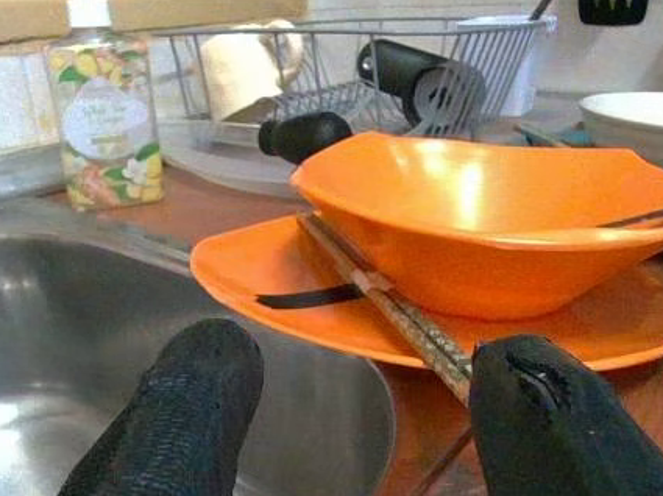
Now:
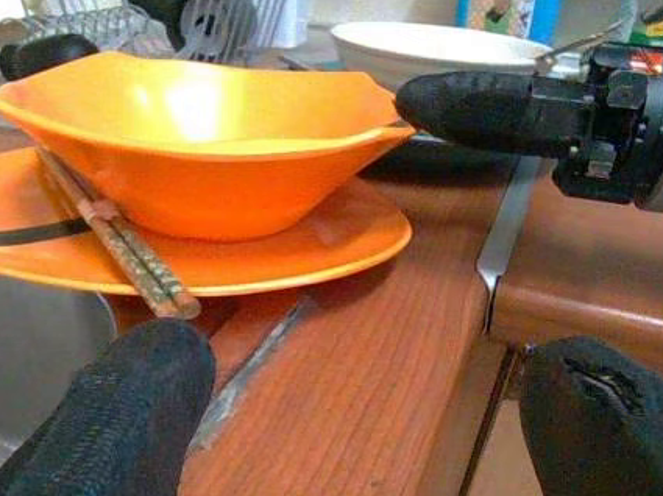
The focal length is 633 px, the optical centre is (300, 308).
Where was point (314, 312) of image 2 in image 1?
hidden
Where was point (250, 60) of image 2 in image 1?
[479, 129]
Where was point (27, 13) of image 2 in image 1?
[278, 92]
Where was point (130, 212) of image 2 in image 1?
[401, 286]
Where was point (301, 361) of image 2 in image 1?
hidden
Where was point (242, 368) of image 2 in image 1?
hidden
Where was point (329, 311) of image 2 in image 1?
hidden
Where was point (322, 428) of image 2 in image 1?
out of view
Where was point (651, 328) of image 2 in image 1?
out of view
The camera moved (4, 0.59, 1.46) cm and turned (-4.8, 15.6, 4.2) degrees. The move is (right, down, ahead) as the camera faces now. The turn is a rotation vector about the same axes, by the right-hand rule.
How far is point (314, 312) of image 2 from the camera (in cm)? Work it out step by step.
Match in image 1: hidden, so can't triangulate
Depth ≈ 26.4 cm
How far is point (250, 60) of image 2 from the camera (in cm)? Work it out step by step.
Match in image 1: (479, 129)
Lens distortion: small
Without the rotation = (479, 129) rotated by (4.8, -15.6, -4.2) degrees = (289, 71)
Shift in x = 289 − 250 = 39 px
Pixels from centre = 289 − 300 = -11 px
Depth = (focal length × move right − pixels from centre × move ahead) ÷ shift = (633 × 4 − (-11) × 1.46) ÷ 39 = (2532 − (-16.06)) ÷ 39 = 2548.06 ÷ 39 = 65.3 cm
